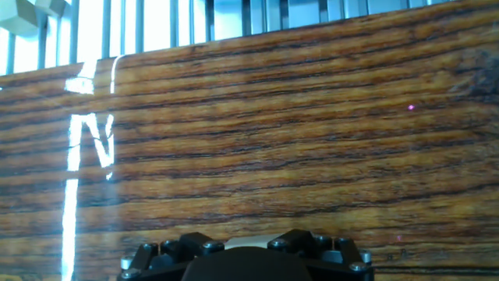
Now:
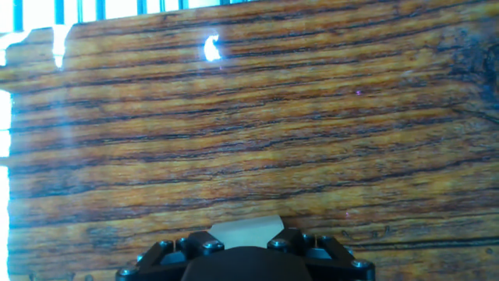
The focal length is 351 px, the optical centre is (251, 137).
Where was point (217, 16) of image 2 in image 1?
[239, 46]
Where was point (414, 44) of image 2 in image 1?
[431, 66]
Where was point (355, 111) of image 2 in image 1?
[370, 132]
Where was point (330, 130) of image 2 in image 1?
[345, 151]
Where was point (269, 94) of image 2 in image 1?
[285, 116]
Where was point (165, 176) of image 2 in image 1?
[189, 191]
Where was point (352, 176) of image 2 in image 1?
[367, 197]
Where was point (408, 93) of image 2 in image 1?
[425, 115]
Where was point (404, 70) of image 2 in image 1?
[420, 92]
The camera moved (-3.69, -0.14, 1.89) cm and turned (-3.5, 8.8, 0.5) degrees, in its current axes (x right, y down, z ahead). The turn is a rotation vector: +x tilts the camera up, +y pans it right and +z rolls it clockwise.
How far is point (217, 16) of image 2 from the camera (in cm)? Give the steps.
In image 1: (239, 46)
Lens distortion: small
Without the rotation = (239, 46) rotated by (3.5, -8.8, -0.5) degrees = (183, 21)
Disparity in x = 183 - 217 = -34 px
Pixels from centre = 183 - 251 = -68 px
Depth = (focal length · move right - pixels from centre · move ahead) / disparity = (351 · (-3.69) - (-68) · 1.89) / (-34) = (-1295.19 - (-128.52)) / (-34) = -1166.67 / (-34) = 34.3 cm
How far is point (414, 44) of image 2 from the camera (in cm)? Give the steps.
In image 1: (431, 66)
Lens distortion: small
Without the rotation = (431, 66) rotated by (3.5, -8.8, -0.5) degrees = (369, 47)
Disparity in x = 369 - 414 = -45 px
Pixels from centre = 369 - 251 = 118 px
Depth = (focal length · move right - pixels from centre · move ahead) / disparity = (351 · (-3.69) - 118 · 1.89) / (-45) = (-1295.19 - 223.02) / (-45) = -1518.21 / (-45) = 33.7 cm
